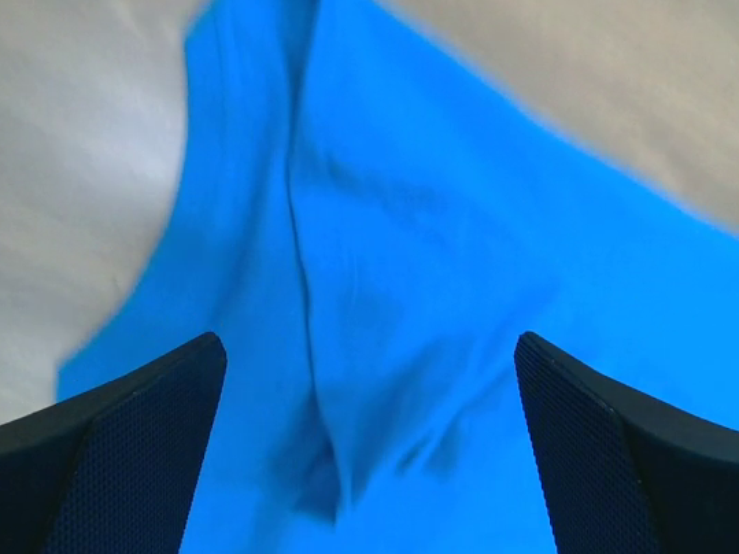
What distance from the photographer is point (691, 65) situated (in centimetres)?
29.6

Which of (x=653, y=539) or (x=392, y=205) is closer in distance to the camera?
(x=653, y=539)

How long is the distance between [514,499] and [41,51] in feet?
0.995

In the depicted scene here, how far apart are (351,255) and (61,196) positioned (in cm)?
12.0

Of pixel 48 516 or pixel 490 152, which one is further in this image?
pixel 490 152

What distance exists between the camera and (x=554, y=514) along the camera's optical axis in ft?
0.381

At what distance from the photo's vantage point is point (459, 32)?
0.831 feet

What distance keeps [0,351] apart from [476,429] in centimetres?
21.7

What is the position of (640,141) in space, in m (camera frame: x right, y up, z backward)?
(0.151, 0.075, -0.292)

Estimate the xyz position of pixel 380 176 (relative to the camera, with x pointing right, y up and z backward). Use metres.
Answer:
(0.005, 0.046, -0.248)

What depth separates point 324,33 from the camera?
23.3 centimetres

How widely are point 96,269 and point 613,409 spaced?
0.662 ft

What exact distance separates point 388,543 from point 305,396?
0.301 feet

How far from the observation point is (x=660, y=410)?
89 mm

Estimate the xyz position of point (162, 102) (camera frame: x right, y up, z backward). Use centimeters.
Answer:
(-8.4, 7.1, -22.0)

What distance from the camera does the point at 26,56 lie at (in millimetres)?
205

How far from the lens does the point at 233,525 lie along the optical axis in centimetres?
24.8

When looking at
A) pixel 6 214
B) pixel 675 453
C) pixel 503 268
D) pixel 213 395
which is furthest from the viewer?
pixel 503 268

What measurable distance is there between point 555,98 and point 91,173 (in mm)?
220

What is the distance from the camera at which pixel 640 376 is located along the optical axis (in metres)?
0.308

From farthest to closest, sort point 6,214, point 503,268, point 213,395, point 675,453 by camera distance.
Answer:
point 503,268
point 6,214
point 213,395
point 675,453

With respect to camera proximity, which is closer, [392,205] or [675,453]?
[675,453]

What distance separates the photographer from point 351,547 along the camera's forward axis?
0.873ft
